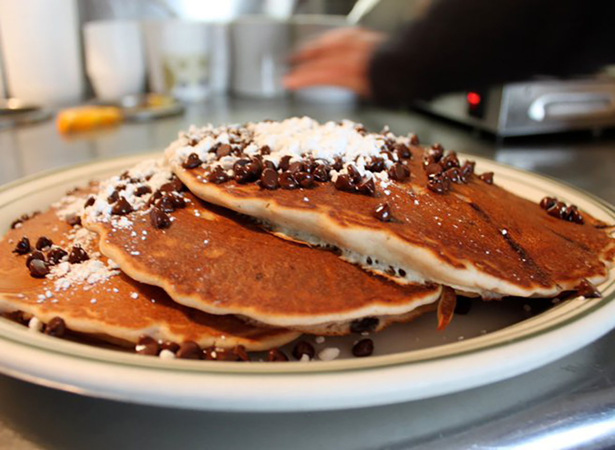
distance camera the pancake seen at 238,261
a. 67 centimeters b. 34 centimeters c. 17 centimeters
b
